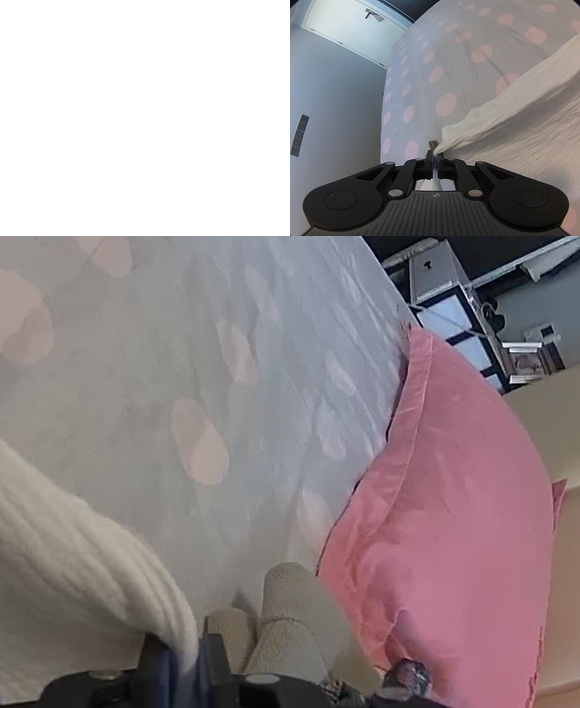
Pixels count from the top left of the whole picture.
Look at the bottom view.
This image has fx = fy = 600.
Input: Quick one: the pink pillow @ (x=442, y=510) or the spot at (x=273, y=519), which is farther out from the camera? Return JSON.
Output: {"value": "pink pillow @ (x=442, y=510)"}
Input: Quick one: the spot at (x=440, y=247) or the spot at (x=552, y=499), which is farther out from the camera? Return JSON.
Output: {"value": "spot at (x=440, y=247)"}
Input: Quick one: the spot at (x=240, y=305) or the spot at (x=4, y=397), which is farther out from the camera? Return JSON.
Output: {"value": "spot at (x=240, y=305)"}
